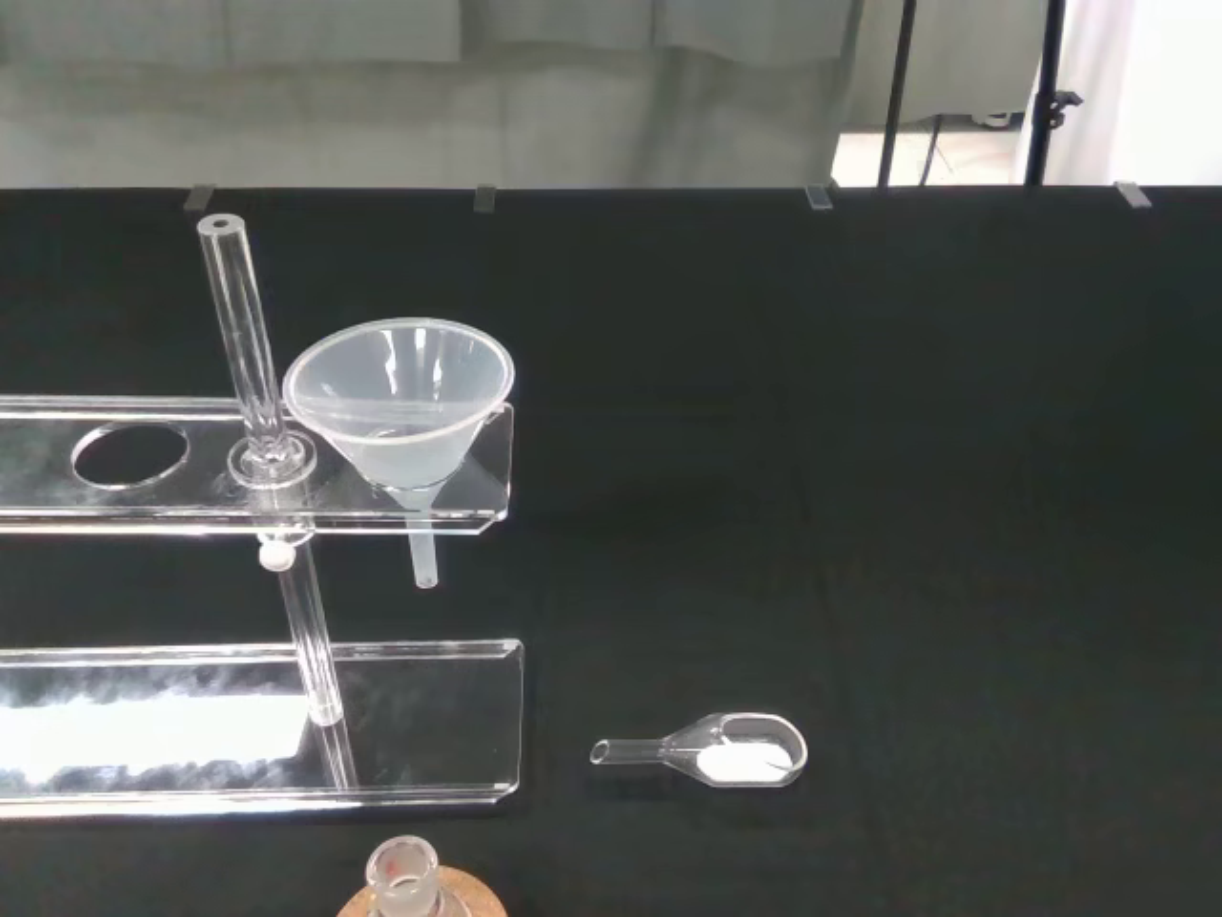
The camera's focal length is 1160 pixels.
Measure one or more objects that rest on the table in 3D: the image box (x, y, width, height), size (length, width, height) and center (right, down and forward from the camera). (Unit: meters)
clear glass scoop: [590, 713, 218, 74], [0.104, 0.030, 0.018], [0.044, 0.145, 0.579] m

